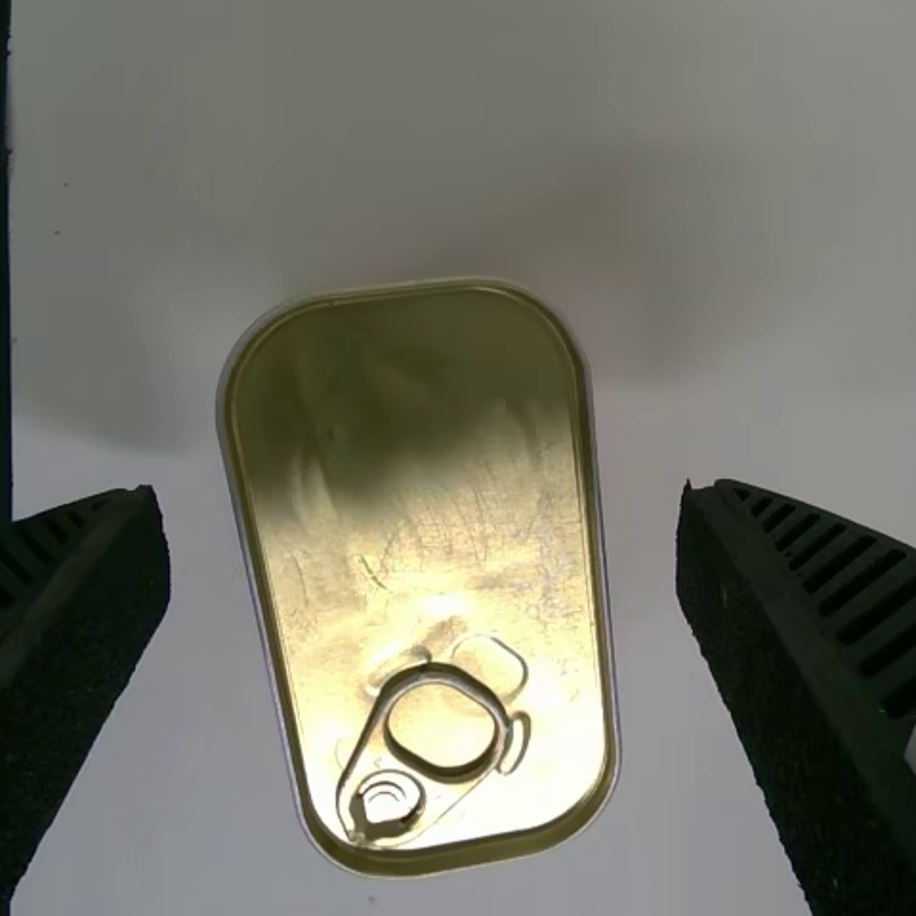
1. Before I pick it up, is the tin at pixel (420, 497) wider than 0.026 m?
yep
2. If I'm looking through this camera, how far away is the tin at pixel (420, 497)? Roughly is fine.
The distance from the camera to the tin at pixel (420, 497) is 11 cm.
